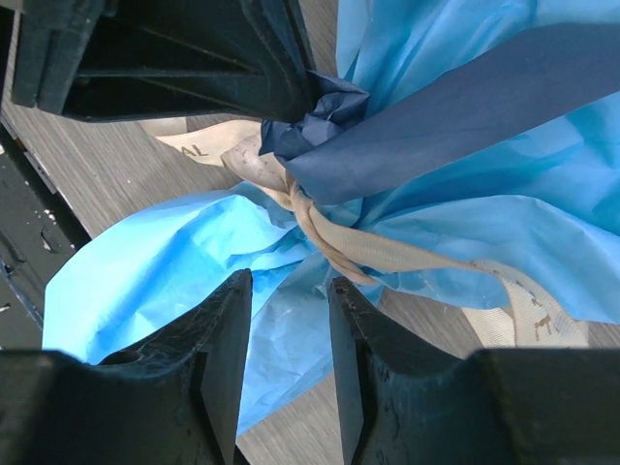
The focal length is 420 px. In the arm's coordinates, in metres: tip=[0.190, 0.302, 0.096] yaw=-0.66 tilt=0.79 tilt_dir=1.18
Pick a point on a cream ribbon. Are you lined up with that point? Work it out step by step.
Cream ribbon: at (535, 324)
Going straight down, the gripper lands at: (294, 276)
Gap right in the picture ~ 0.077 m
Gap up in the picture ~ -0.005 m
Picture right, in the arm's axes = (cos(yaw), sin(yaw)) = (cos(-0.66), sin(-0.66)) = (0.790, -0.613)
Picture up, in the arm's axes = (-sin(yaw), cos(yaw)) = (0.613, 0.790)
Move = gap right * picture right + gap up * picture up = 0.077 * (0.790, -0.613) + (-0.005) * (0.613, 0.790) = (0.058, -0.051) m
Goal = tip + move = (0.190, 0.302) + (0.058, -0.051) = (0.248, 0.251) m
Distance to move = sqrt(0.058**2 + (-0.051)**2) = 0.077 m
Lined up (within 0.02 m)? 0.077 >= 0.02, so no
